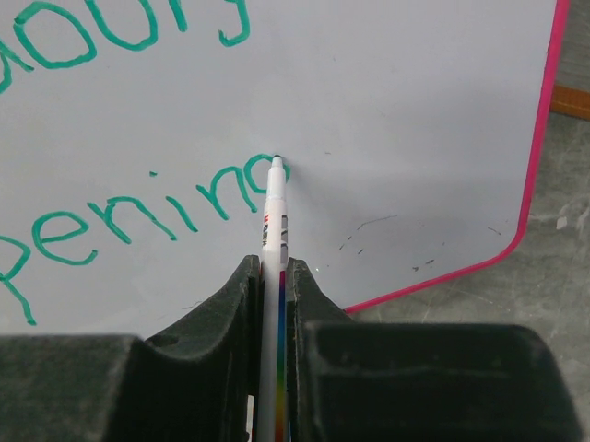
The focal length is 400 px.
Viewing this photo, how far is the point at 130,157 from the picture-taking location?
6.70 inches

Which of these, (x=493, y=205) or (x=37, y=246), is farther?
(x=493, y=205)

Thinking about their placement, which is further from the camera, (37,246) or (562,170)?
(562,170)

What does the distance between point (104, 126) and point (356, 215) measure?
0.125 meters

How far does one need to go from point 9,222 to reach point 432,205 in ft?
0.678

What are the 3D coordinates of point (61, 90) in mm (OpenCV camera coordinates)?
(-88, -49, 149)

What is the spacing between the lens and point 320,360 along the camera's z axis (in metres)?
0.035

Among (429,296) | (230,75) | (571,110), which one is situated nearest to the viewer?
(230,75)

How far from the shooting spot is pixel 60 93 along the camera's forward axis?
149mm

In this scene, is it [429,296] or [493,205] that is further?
[429,296]

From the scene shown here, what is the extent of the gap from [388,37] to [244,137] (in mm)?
70

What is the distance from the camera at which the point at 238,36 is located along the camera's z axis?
5.76 inches

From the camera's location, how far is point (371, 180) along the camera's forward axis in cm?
19.7

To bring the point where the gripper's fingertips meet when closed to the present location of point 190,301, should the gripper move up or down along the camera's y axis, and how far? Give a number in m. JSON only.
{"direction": "down", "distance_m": 0.029}

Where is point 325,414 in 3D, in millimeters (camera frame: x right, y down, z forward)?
(2, 16, 32)

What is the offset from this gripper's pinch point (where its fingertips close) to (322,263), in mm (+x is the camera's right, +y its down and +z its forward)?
(22, 6, 79)

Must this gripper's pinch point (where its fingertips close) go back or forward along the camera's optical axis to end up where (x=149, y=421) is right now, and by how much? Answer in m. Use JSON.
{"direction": "back", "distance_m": 0.103}

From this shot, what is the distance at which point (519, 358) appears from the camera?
0.112 ft

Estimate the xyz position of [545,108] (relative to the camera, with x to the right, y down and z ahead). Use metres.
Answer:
(0.117, -0.053, 0.185)

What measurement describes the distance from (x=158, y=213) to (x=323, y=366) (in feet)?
0.559

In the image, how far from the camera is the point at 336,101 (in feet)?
0.551

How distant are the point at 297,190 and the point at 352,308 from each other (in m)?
0.103

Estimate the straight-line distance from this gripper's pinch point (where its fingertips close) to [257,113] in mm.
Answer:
66

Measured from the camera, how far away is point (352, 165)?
0.190m

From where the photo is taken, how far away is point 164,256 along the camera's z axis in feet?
0.680

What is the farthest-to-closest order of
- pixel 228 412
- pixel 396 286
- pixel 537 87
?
pixel 396 286
pixel 537 87
pixel 228 412

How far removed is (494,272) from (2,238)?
317 mm
